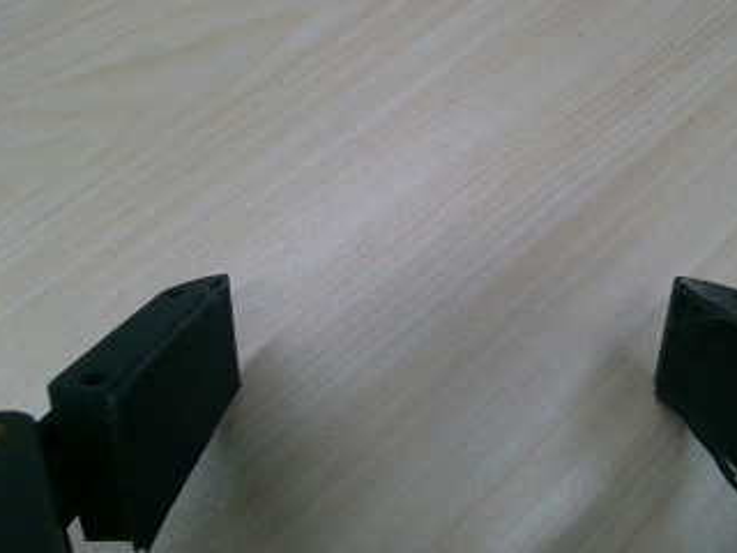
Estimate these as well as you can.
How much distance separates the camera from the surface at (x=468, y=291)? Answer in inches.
4.3 inches.
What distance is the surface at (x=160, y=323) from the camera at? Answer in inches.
3.0 inches.
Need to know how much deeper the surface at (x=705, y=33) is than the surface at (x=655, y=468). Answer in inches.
2.0 inches.
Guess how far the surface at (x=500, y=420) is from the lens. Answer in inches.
3.8 inches.
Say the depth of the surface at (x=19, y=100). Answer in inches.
5.9 inches.
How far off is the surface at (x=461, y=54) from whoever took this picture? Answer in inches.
5.7 inches.
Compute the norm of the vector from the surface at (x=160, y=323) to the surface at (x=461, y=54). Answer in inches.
4.6 inches.
